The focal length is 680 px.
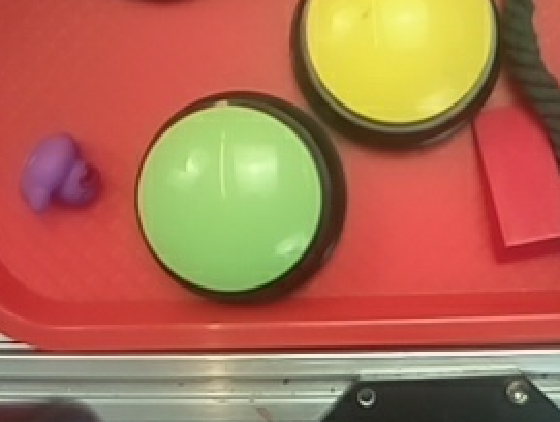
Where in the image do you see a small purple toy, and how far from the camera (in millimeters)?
(60, 172), 281 millimeters

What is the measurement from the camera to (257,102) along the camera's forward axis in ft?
0.89

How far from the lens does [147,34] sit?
0.30 m

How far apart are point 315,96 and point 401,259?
7.7cm

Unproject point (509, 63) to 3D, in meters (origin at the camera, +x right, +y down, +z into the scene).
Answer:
(0.094, -0.061, 0.272)

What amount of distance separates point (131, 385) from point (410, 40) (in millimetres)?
180

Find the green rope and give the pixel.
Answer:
(550, 106)

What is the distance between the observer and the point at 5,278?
0.31m

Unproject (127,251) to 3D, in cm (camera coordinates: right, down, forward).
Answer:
(-6.5, 1.7, 30.2)

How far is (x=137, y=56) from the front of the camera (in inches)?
11.80

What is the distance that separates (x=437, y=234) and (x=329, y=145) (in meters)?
0.06

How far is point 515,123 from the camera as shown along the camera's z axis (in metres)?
0.27

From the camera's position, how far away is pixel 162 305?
0.30 meters

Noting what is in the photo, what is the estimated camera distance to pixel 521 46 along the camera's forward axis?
0.865 ft

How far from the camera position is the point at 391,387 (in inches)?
10.61

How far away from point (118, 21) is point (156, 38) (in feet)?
0.06

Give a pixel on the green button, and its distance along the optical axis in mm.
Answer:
(240, 195), 261 mm
